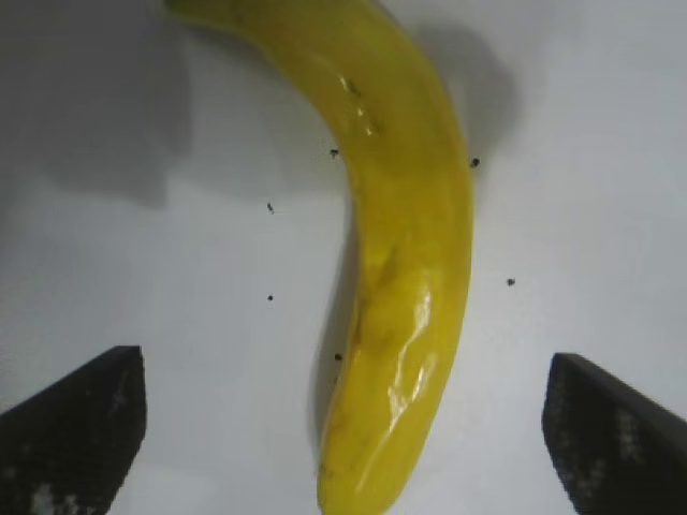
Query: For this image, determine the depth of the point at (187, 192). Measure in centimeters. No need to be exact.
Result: 20 cm.
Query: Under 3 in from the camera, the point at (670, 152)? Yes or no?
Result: No.
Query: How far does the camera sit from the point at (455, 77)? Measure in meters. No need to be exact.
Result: 0.19 m.
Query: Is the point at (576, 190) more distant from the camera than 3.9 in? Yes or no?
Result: Yes.
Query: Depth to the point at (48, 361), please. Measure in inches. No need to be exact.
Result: 9 in.
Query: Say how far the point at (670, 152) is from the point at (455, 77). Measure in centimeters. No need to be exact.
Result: 8 cm.
